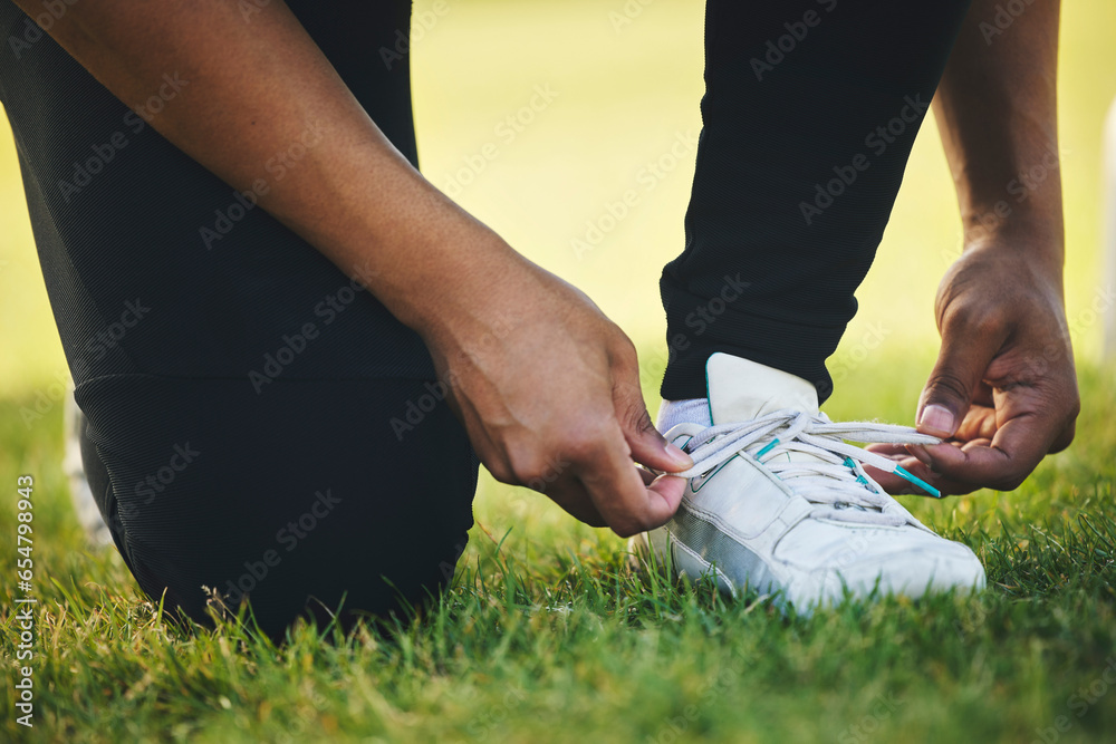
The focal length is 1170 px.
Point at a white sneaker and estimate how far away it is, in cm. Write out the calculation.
Pixel: (799, 501)
Edges: (672, 431), (980, 588)
Size in the image = sqrt((980 - 672)**2 + (588 - 431)**2) = 346 px
Actual size ~ 19.6 cm
Distance from the camera = focal length * actual size / size in the image = 1170 * 19.6 / 346 = 66.3 cm
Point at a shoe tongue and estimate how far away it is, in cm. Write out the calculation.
Pixel: (753, 389)
Edges: (706, 383), (817, 398)
Size in the image = sqrt((817 - 706)**2 + (398 - 383)**2) = 112 px
Actual size ~ 6.6 cm
Distance from the camera = focal length * actual size / size in the image = 1170 * 6.6 / 112 = 68.9 cm
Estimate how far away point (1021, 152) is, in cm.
79.3
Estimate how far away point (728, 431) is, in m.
0.689
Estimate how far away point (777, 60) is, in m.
0.674
